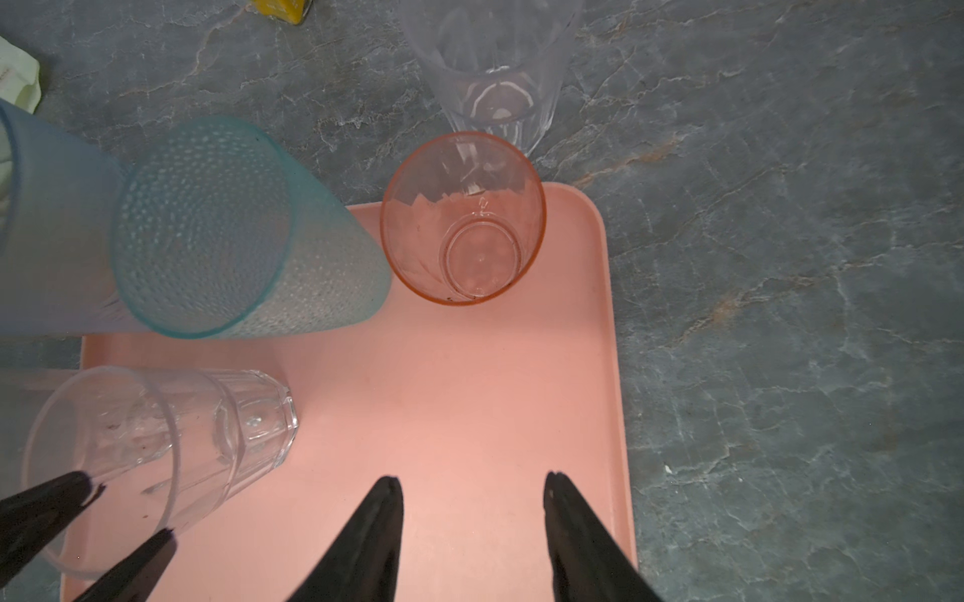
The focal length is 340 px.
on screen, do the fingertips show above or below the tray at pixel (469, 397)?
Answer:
Below
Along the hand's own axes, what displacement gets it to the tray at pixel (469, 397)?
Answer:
0.1 cm to the right / 6.1 cm down / 10.3 cm forward
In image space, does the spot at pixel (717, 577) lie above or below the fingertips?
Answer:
Below
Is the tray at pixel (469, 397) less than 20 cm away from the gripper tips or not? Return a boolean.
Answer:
True
